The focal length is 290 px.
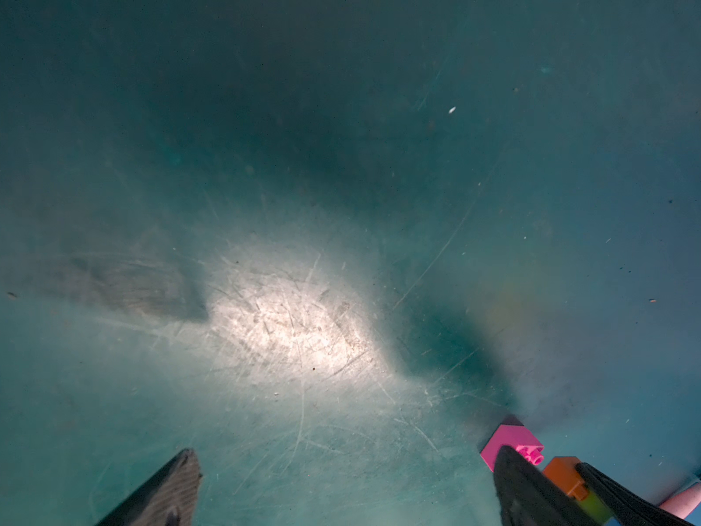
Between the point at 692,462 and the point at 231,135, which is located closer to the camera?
the point at 231,135

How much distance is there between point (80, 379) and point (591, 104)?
245 mm

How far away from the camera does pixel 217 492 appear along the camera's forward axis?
0.531 feet

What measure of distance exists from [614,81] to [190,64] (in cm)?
17.5

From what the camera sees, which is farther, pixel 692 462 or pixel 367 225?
pixel 692 462

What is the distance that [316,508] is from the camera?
19.5 cm

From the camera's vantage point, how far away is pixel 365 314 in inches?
5.69

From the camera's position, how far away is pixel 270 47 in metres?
0.094

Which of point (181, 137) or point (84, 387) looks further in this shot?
point (84, 387)

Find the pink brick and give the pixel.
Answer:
(511,439)

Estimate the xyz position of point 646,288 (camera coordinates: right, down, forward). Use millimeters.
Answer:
(211, 17, 211)

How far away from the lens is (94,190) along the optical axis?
93 millimetres

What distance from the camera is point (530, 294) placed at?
0.578 feet

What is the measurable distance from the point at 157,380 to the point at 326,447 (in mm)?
102

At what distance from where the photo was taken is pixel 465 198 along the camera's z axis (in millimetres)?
137

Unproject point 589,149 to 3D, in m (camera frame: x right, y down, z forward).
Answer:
(0.117, -0.052, 0.148)

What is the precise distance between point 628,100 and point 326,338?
0.587 feet

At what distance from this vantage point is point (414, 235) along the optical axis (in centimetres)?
13.6
